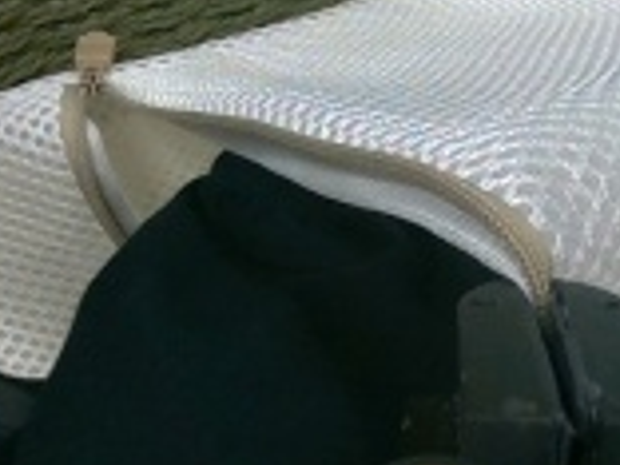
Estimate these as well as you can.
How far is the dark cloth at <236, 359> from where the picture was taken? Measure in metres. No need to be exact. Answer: Its depth is about 0.15 metres.
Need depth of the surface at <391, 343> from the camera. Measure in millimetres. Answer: Roughly 149 millimetres from the viewpoint.
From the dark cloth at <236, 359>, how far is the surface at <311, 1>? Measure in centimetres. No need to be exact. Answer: Roughly 20 centimetres.
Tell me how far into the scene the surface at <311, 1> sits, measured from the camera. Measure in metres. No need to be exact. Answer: That's 0.32 metres.
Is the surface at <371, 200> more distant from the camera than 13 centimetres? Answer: Yes.
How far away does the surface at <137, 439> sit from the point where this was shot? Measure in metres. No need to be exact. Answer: Depth: 0.14 metres.
